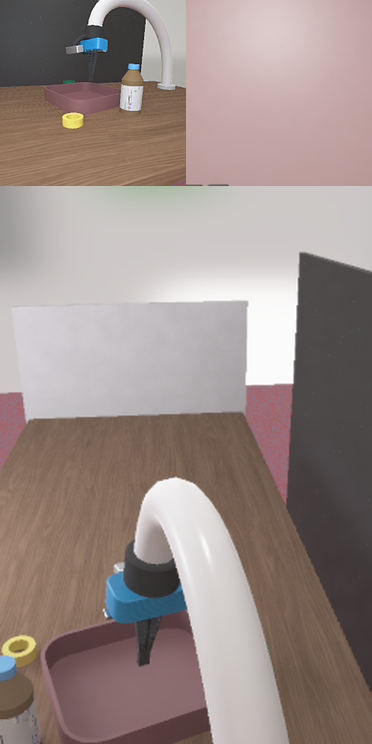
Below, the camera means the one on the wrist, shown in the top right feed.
Operator: How far into the scene is the tray @ (257, 71), counting from the camera? (Unit: inches)
Robot: Depth: 6.5 inches.
Operator: What's the range from the camera to the spot at pixel (296, 143)? (Unit: inches)
Robot: It's roughly 6.9 inches from the lens.
Operator: Determine the distance from the tray @ (257, 71) to the spot at pixel (296, 143). (Unit: inches)
Robot: I get 1.7 inches.
